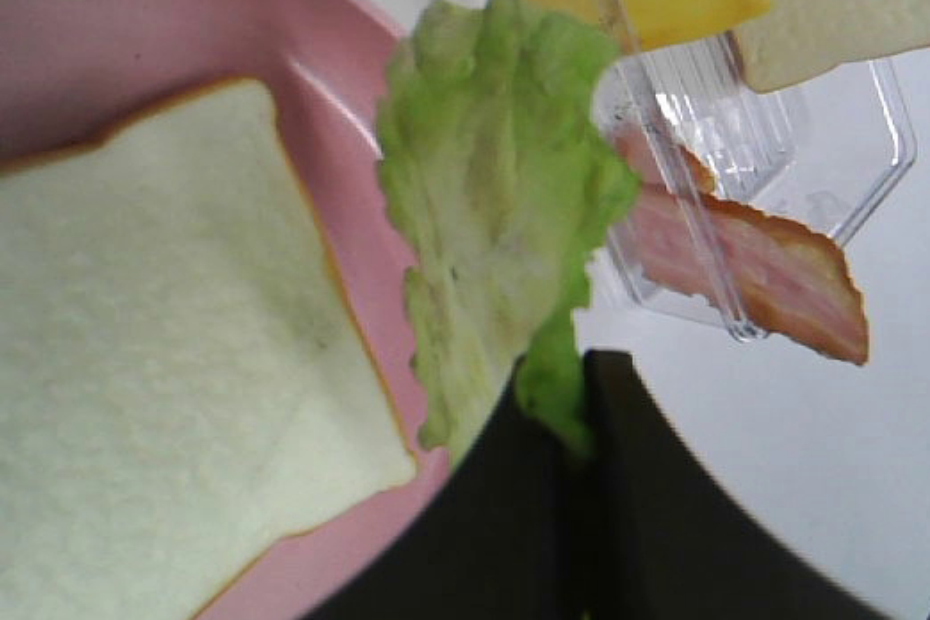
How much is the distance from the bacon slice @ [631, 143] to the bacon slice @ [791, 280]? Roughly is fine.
6 cm
